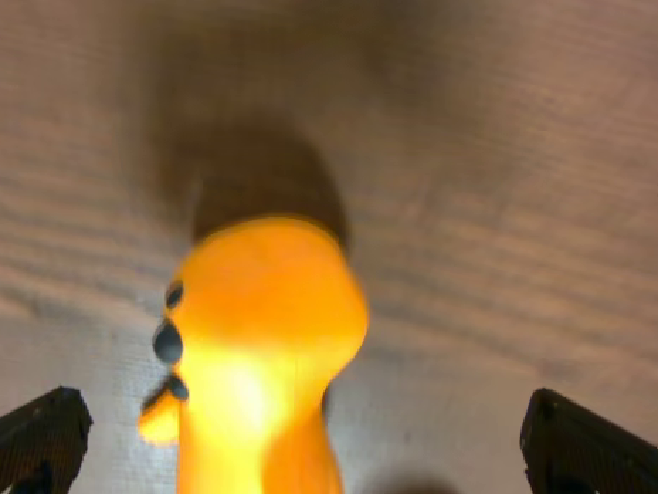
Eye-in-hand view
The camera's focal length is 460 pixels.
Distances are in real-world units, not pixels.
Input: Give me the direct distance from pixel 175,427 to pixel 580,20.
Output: 23.4 centimeters.
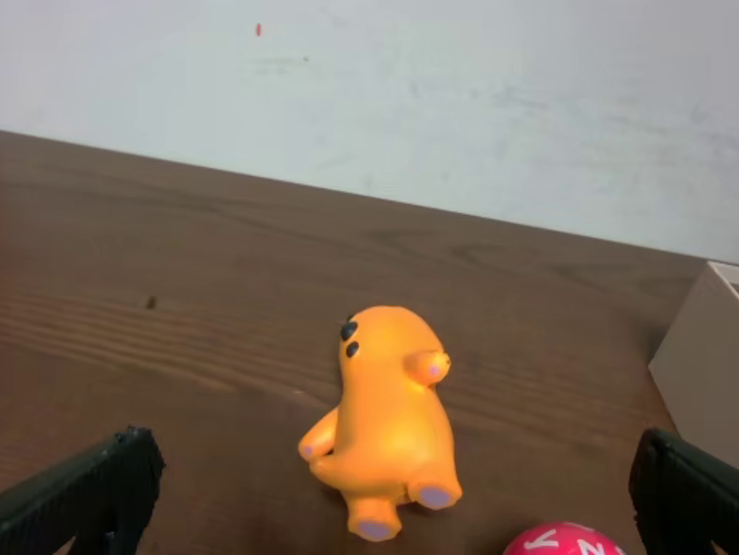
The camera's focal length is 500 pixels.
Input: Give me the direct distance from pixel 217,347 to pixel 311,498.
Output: 13.6 centimeters.
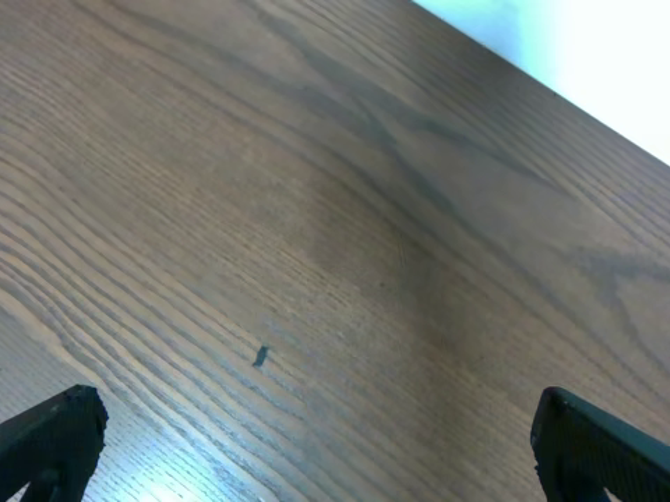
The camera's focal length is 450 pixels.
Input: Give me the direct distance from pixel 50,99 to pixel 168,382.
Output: 21.9 centimeters.
